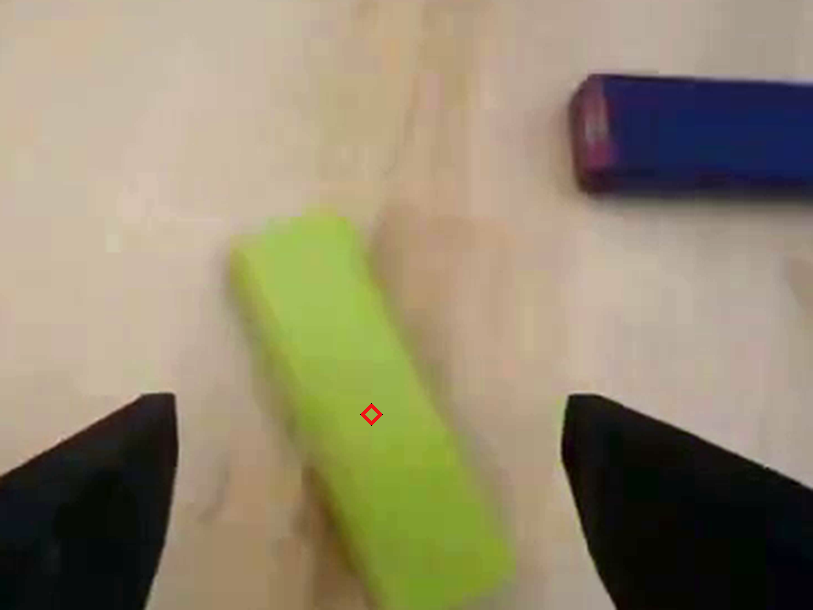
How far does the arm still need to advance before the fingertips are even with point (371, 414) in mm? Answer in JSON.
{"result_mm": 20}
